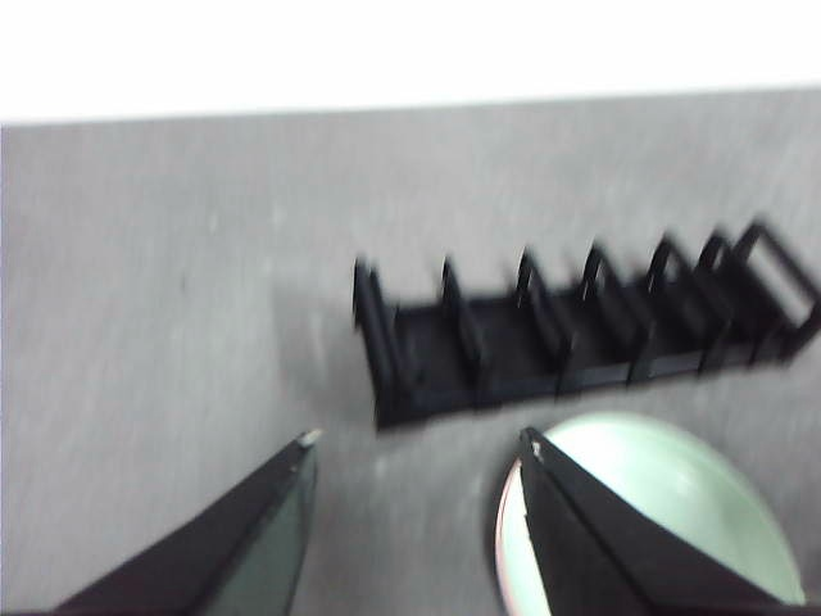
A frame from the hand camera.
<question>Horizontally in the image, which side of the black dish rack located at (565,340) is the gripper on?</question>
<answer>Left.</answer>
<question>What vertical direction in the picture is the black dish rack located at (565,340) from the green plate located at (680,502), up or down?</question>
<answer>Up.</answer>
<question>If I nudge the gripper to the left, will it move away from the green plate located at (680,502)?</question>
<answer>Yes.</answer>
